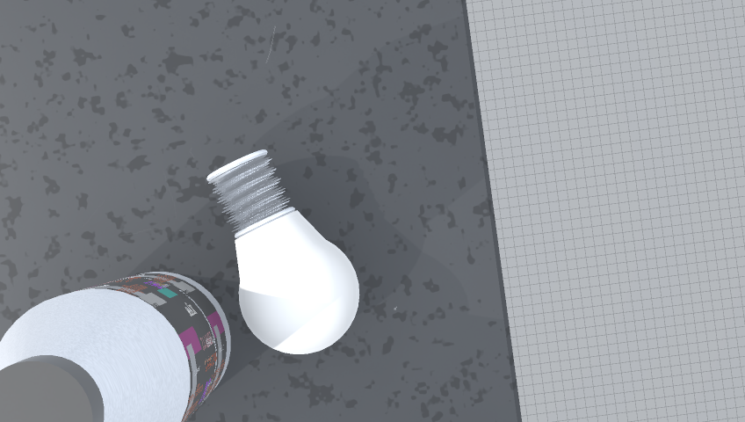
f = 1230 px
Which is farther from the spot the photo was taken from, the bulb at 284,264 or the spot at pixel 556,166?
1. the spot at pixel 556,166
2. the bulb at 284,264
1
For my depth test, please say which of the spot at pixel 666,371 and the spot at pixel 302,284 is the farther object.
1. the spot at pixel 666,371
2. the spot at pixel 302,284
1
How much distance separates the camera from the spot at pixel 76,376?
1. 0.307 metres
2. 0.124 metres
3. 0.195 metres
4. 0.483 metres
1
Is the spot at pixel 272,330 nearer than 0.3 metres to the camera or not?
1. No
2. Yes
1
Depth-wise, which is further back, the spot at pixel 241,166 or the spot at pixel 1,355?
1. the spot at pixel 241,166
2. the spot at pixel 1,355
1
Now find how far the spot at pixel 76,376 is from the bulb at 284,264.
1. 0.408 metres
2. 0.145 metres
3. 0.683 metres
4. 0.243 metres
2
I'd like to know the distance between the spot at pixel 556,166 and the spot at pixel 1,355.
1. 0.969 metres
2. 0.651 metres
1
